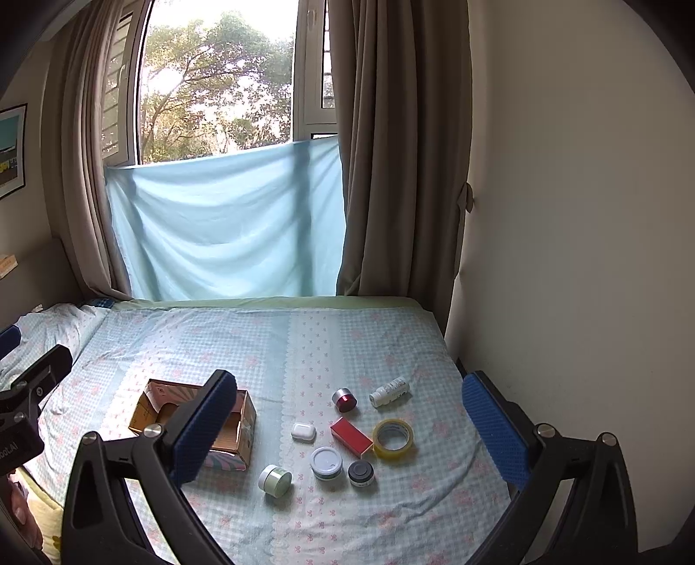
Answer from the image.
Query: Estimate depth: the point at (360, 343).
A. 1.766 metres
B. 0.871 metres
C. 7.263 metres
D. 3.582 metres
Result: B. 0.871 metres
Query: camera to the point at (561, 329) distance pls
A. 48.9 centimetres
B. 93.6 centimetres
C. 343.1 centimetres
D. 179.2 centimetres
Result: A. 48.9 centimetres
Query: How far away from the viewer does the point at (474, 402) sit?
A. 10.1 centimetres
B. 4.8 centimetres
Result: A. 10.1 centimetres
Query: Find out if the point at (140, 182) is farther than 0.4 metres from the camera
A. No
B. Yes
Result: B. Yes
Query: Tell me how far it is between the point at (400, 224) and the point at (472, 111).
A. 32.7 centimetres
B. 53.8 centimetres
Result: B. 53.8 centimetres
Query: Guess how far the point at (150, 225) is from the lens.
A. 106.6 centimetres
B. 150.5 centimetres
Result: A. 106.6 centimetres
